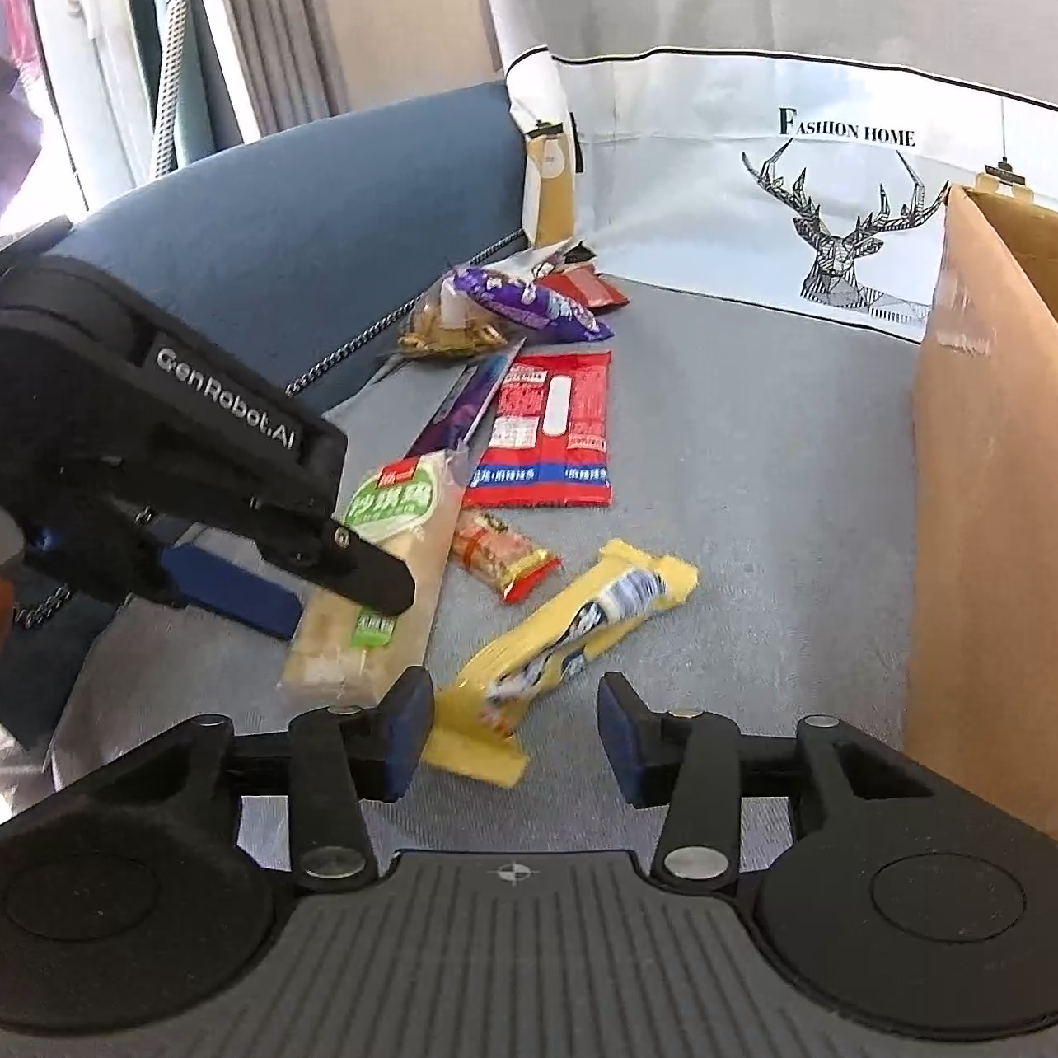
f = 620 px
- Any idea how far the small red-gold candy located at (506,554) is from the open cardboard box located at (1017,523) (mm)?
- That's roughly 174 mm.
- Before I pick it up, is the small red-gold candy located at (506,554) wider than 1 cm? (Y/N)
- Y.
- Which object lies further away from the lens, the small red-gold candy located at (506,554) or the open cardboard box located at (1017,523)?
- The more distant is the small red-gold candy.
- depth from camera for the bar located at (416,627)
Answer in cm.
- The bar located at (416,627) sits about 20.3 cm away.
